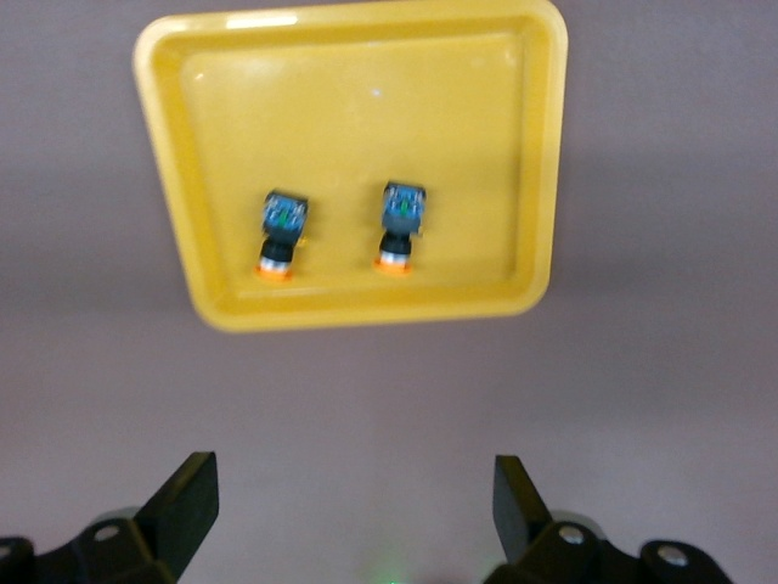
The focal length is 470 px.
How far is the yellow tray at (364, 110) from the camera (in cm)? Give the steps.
Actual size ≈ 33.8 cm
Edges: (160, 177), (559, 151)
Apparent size = √((559 − 160)² + (177 − 151)²) = 400 px
Distance = focal length × actual size ÷ apparent size = 470 × 33.8 ÷ 400 = 39.7 cm
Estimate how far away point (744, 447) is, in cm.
56.0
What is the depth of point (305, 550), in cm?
61.5
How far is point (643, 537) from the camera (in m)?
0.617
